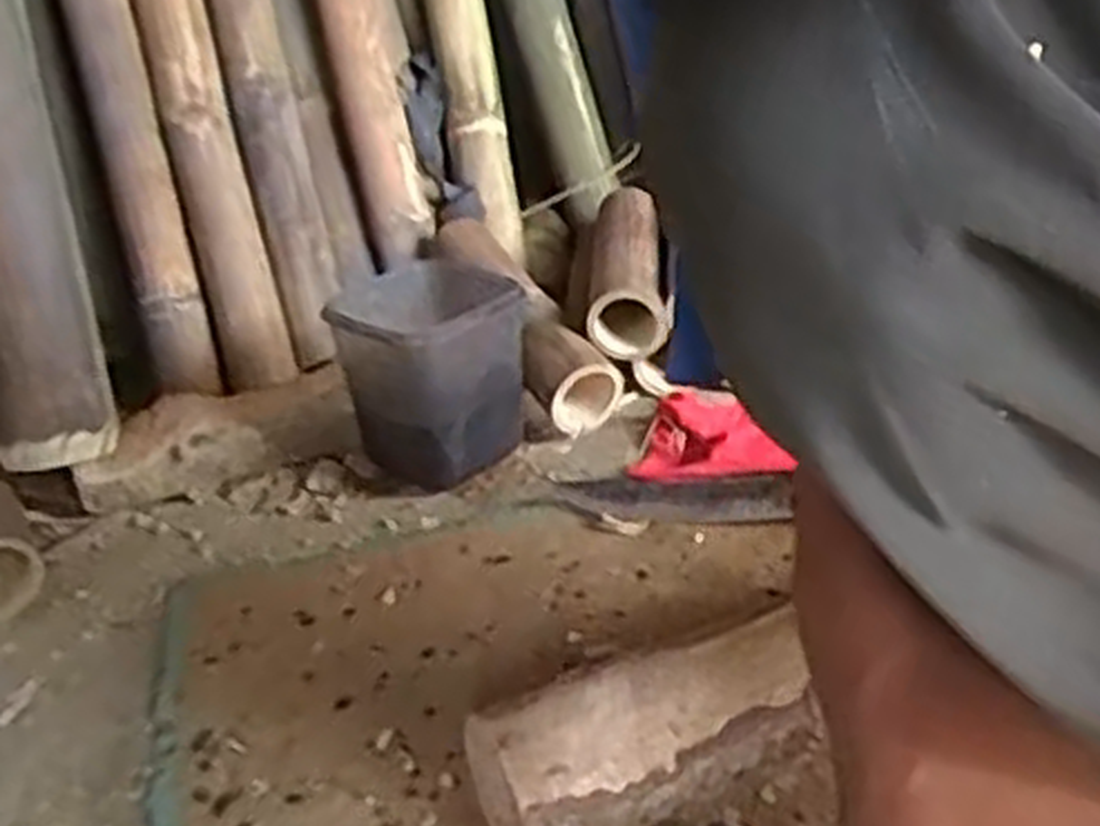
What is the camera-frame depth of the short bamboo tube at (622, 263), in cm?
105.4
